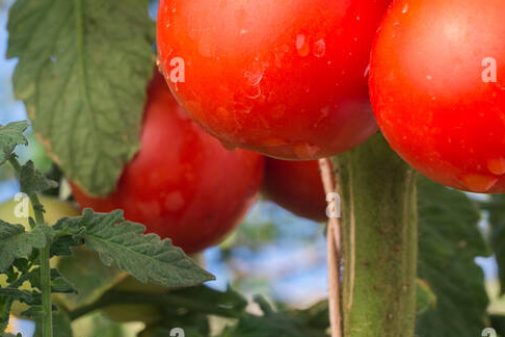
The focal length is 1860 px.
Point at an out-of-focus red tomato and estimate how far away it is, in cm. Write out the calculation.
Position in the image: (181, 178)
Endpoints: (139, 150), (240, 217)
Apparent size = √((240 - 139)² + (217 - 150)²) = 121 px
Physical size ≈ 4.0 cm
Distance = focal length × physical size / apparent size = 1860 × 4.0 / 121 = 61.5 cm
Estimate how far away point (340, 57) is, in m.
0.45
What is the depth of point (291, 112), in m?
0.45
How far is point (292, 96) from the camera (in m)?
0.45
